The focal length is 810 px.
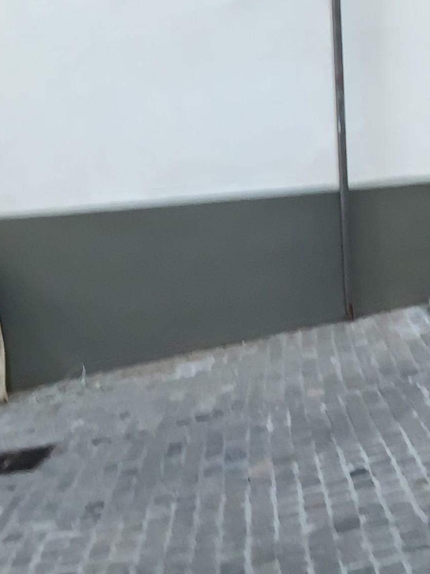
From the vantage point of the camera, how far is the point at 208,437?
167 inches

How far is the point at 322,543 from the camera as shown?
2.83 metres

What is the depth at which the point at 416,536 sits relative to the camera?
2.72 metres

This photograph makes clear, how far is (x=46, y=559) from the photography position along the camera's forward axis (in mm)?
3249

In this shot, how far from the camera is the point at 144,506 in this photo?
3.53 m

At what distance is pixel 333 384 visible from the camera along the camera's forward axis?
4.60m

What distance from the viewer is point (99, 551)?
320 centimetres
